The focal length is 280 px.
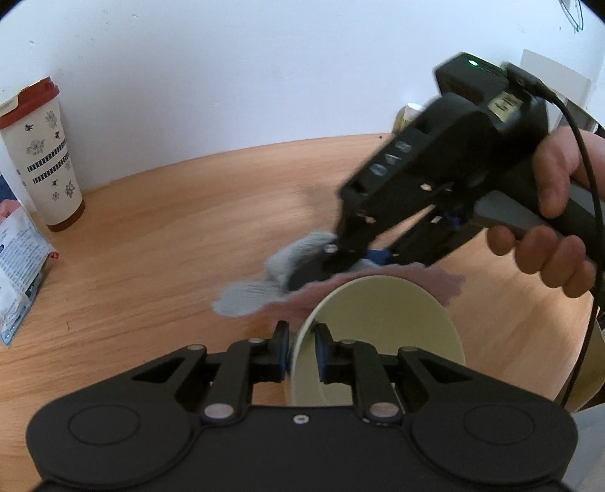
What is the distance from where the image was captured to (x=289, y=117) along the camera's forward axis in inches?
15.67

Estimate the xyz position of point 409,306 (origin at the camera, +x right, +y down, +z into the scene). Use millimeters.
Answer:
(66, 32, 163)

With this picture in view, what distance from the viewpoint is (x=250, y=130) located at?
38.9 centimetres

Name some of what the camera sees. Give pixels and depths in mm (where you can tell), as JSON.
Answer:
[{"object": "red lid", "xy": [39, 96]}, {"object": "blue-white snack packet", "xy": [19, 265]}, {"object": "cable", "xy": [596, 210]}, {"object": "pale yellow-green bowl", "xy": [382, 333], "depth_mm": 167}]

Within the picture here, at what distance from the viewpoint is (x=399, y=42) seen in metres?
0.348

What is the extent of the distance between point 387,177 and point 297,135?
0.343 meters

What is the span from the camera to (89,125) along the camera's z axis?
0.864 ft

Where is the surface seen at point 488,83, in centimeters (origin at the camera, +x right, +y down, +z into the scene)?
(11.4, -10.3, 12.1)

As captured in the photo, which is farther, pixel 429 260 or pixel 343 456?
pixel 429 260

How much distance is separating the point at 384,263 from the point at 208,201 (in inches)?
8.82

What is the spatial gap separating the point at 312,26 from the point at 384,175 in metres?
0.320

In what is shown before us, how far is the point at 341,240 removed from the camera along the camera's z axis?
154mm

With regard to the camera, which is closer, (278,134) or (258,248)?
(258,248)

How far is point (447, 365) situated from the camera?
0.076m

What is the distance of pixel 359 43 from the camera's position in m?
0.335

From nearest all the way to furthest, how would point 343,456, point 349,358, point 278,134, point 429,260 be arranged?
point 343,456, point 349,358, point 429,260, point 278,134

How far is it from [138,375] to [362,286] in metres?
0.123

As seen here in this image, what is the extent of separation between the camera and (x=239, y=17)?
0.829 ft
